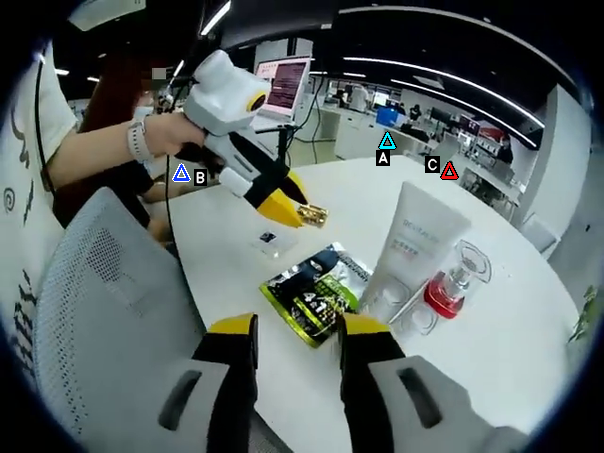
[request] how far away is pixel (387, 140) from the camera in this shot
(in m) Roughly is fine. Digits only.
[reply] 2.31
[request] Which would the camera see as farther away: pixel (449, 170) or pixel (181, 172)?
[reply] pixel (449, 170)
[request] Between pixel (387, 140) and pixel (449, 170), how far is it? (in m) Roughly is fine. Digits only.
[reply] 0.96
